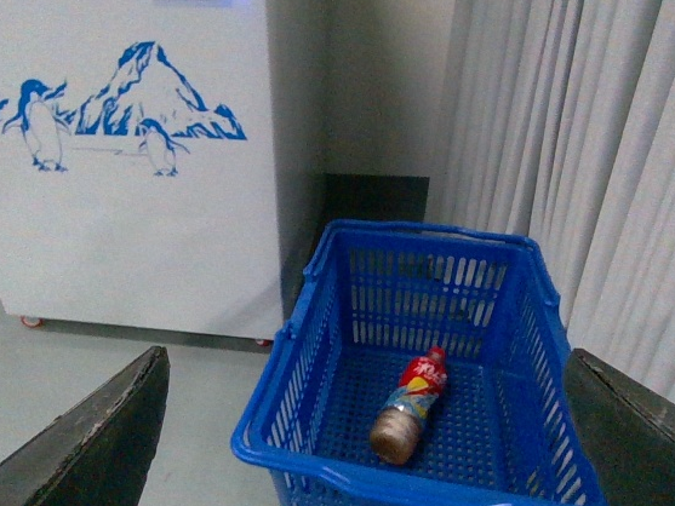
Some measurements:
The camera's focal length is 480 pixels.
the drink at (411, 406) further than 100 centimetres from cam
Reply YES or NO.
NO
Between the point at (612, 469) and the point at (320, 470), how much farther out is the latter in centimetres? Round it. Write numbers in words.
thirty centimetres
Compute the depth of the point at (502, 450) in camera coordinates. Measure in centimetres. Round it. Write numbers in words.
sixty-six centimetres
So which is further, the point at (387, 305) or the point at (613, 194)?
the point at (387, 305)
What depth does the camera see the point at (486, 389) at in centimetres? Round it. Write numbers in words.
seventy-four centimetres
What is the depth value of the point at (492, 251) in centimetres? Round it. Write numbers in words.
sixty-seven centimetres
